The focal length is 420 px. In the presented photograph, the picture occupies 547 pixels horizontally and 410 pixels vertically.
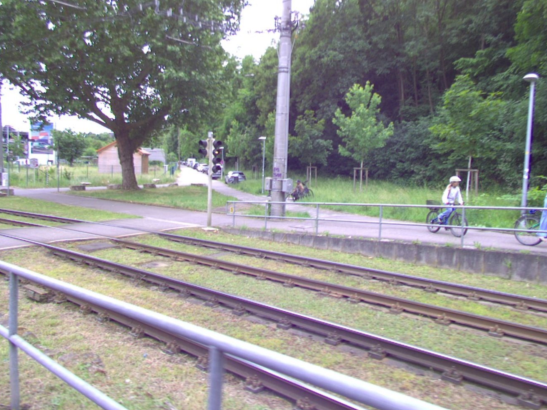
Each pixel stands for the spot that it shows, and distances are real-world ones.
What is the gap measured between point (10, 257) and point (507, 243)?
1130 centimetres

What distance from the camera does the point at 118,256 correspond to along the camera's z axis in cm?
1027

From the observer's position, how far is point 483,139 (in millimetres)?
15861

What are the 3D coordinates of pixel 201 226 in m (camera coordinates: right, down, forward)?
(-2.47, 0.71, 14.53)

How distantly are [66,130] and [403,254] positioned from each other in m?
81.9

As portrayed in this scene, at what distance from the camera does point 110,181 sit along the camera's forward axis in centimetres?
4135

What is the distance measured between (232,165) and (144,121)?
41445 millimetres

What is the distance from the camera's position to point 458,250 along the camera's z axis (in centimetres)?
908

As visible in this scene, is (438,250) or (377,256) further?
(377,256)

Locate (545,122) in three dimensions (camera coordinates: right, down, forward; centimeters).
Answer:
(1332, -391, 2020)

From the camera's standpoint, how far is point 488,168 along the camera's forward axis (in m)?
25.7

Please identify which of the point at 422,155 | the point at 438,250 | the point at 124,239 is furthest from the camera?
the point at 422,155

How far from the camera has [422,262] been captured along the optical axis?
9633 mm

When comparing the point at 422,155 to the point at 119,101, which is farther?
the point at 422,155

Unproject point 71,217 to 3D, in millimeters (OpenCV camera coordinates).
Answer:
(-8490, 492, 17681)

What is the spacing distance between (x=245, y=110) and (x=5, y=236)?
47002 mm

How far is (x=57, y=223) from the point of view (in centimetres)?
1606

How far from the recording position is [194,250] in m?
11.2

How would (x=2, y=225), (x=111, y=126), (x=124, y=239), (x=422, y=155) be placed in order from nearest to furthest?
(x=124, y=239), (x=2, y=225), (x=111, y=126), (x=422, y=155)

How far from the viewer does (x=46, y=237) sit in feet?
38.5

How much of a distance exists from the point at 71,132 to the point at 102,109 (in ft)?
176

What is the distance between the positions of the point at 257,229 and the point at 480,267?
6.58 metres

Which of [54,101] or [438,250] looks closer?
[438,250]
